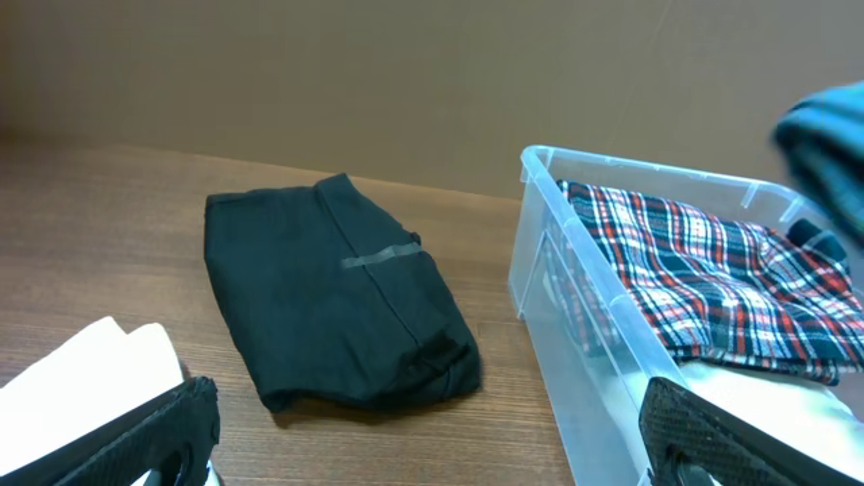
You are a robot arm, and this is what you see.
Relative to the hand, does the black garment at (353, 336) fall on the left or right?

left

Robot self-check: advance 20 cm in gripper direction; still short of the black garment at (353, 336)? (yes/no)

No

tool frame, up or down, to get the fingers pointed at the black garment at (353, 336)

Down

